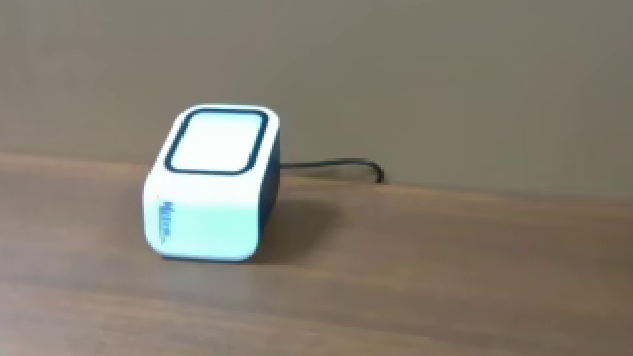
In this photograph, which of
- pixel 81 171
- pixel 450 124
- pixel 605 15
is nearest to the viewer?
pixel 605 15

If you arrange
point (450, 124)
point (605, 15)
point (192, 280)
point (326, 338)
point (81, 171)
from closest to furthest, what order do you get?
point (326, 338)
point (192, 280)
point (605, 15)
point (450, 124)
point (81, 171)

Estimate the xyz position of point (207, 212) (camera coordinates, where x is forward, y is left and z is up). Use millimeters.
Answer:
(500, 80, -26)

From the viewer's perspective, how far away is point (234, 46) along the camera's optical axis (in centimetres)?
63.1

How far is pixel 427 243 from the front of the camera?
0.535m

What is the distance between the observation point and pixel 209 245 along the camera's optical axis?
1.672 feet

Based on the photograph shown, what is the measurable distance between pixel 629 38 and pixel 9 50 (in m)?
0.588

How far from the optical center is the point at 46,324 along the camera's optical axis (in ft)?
1.479

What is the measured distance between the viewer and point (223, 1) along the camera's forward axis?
0.616m

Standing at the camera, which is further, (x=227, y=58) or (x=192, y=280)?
(x=227, y=58)

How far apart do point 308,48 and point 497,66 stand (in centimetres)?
17.0

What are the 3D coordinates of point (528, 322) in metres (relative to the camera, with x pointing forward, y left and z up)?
(0.432, -0.141, -0.096)

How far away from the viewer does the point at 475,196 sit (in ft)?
2.001

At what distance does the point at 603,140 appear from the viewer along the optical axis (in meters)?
0.574

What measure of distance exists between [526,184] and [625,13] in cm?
17.0

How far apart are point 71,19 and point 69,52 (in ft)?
0.111

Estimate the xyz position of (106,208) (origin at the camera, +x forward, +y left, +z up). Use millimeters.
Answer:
(611, 187, -28)

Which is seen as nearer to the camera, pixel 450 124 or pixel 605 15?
pixel 605 15

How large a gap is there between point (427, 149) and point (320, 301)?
22.0 centimetres

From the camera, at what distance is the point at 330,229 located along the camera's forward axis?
56.3cm

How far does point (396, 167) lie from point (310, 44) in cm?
14.1

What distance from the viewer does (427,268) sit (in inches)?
19.61

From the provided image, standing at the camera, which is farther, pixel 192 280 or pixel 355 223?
pixel 355 223
